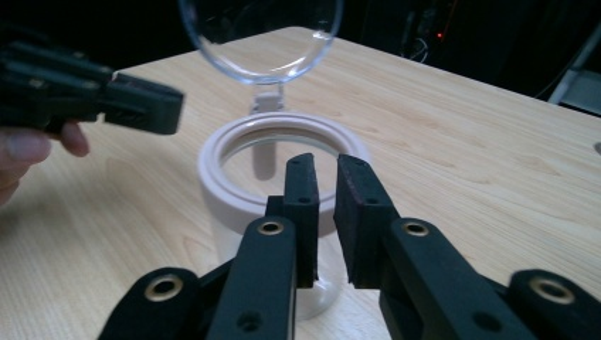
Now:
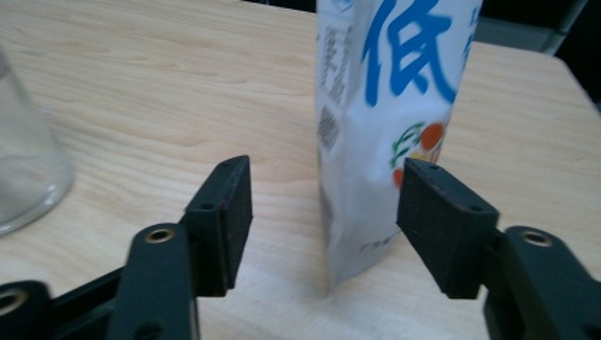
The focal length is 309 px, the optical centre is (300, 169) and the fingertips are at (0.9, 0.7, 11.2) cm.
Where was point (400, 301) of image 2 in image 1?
out of view
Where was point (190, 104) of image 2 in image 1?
[435, 199]
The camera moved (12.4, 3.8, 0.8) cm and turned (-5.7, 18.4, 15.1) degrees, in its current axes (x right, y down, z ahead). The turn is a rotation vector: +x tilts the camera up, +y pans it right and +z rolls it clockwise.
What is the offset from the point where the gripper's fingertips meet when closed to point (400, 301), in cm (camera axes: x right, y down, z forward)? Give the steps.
Match in image 1: out of view, so can't triangulate
Depth ≈ 15.8 cm
Right of the camera = (x − centre x) × depth ÷ focal length = (400 − 300) × 15.8 ÷ 309 = 5.1 cm
Down from the camera = (y − centre y) × depth ÷ focal length = (301 − 169) × 15.8 ÷ 309 = 6.7 cm
Offset = (right, down, depth) − fingertips = (5.1, 6.7, 15.8) − (0.9, 0.7, 11.2) = (4.2, 6.0, 4.6) cm
If I closed now, would that point be between the fingertips? no
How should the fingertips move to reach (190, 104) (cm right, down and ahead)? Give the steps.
Match in image 1: (435, 199)
Lens distortion: small
Corrected for the turn = (435, 199) rotated by (5.7, -18.4, -15.1) degrees = (328, 146)
Shift in x = 328 − 190 = 138 px
Pixels from centre = 328 − 300 = 28 px
Depth = (focal length × move right − pixels from centre × move ahead) ÷ shift = (309 × 12.4 − 28 × 0.8) ÷ 138 = (3831.6 − 22.4) ÷ 138 = 3809.2 ÷ 138 = 27.6 cm
Right of the camera = (x − centre x) × depth ÷ focal length = (190 − 300) × 27.6 ÷ 309 = -9.8 cm
Down from the camera = (y − centre y) × depth ÷ focal length = (104 − 169) × 27.6 ÷ 309 = -5.8 cm
Offset = (right, down, depth) − fingertips = (-9.8, -5.8, 27.6) − (0.9, 0.7, 11.2) = (-10.7, -6.5, 16.4) cm
If I closed now, would that point be between the fingertips? no
